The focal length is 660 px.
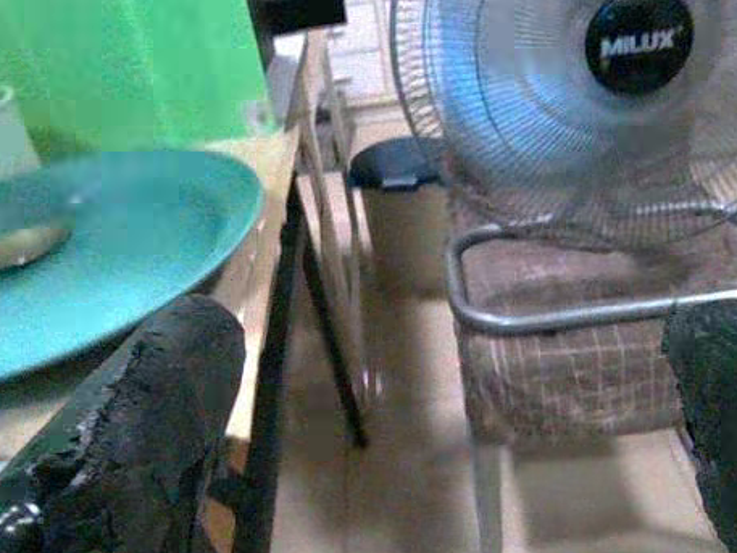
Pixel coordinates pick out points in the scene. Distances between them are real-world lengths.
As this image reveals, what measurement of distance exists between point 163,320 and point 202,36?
442mm

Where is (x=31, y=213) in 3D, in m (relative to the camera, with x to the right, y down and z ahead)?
(-0.204, -0.038, 0.411)

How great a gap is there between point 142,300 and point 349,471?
0.793m

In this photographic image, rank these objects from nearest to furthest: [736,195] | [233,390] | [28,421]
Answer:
1. [233,390]
2. [28,421]
3. [736,195]

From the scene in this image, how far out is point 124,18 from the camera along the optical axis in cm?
46.9

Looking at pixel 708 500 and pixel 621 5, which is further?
pixel 621 5

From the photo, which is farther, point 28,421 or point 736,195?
point 736,195

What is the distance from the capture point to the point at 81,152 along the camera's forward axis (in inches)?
20.68

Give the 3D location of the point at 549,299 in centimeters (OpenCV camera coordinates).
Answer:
(20.0, 2.6, 71.4)

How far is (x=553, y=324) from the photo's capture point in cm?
66.4

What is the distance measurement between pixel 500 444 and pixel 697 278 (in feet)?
0.931

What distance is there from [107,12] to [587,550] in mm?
837

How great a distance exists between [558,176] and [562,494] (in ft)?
1.723

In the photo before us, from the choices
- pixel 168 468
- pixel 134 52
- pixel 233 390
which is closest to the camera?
pixel 168 468

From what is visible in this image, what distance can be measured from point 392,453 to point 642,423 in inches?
18.98

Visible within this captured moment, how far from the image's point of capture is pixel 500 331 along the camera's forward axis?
2.208ft

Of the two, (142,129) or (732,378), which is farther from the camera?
(142,129)

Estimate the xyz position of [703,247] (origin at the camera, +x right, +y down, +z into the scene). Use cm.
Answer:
(39.3, -3.4, 74.3)

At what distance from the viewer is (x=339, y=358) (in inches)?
39.10

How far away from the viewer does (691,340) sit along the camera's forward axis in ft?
0.288

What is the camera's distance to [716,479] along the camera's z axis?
0.272ft

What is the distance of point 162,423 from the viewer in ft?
0.242

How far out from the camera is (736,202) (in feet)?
2.064
